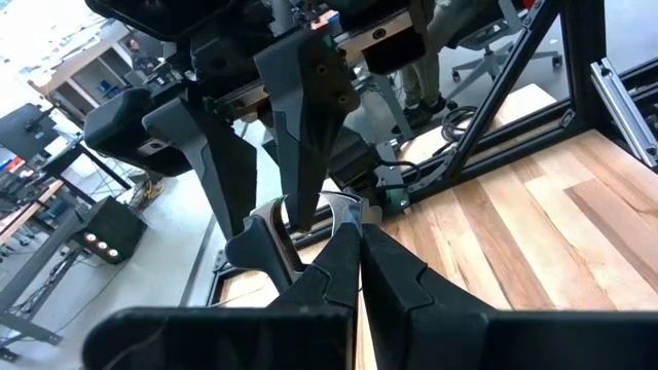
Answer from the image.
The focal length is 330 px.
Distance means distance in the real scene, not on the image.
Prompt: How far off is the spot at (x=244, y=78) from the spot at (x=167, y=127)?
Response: 0.047 meters

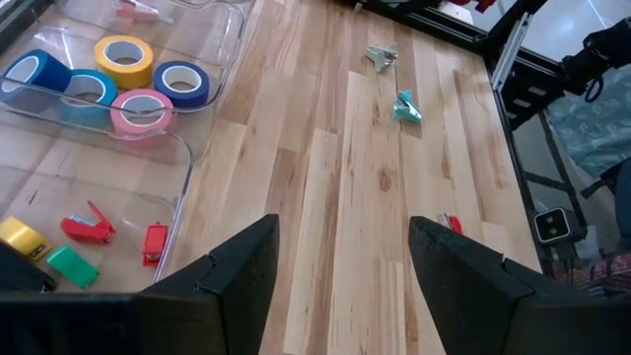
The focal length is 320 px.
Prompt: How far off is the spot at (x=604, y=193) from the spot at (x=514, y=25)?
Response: 2.209 meters

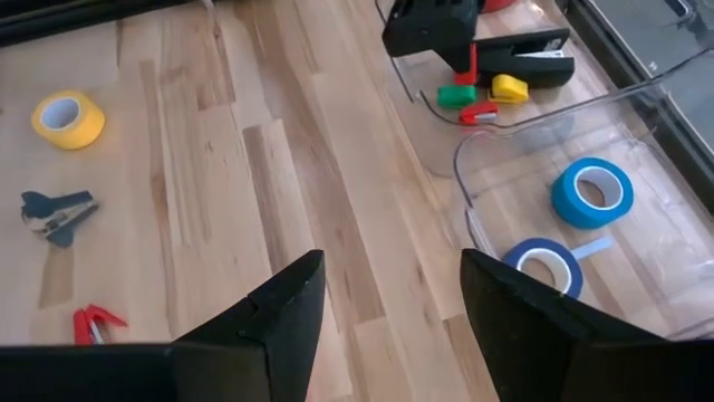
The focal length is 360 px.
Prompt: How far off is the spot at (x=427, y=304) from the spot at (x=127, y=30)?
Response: 0.504 meters

